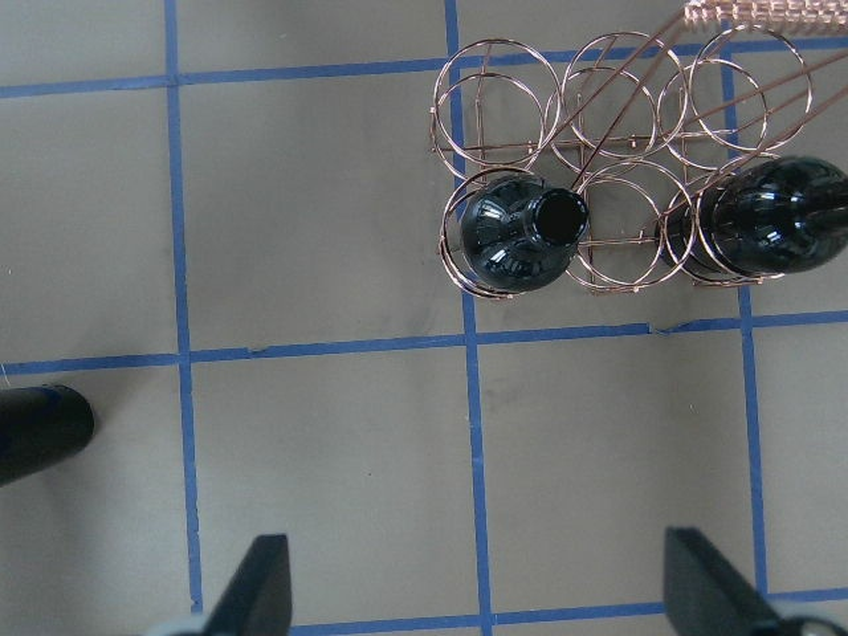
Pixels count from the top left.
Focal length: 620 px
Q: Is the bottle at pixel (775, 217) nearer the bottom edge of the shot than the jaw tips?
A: No.
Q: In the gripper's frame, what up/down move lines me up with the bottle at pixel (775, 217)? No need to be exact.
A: 0.09 metres up.
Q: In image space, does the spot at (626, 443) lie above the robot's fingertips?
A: Yes.
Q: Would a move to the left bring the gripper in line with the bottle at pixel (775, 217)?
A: No.
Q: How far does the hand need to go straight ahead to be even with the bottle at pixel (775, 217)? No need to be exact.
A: About 0.22 metres.
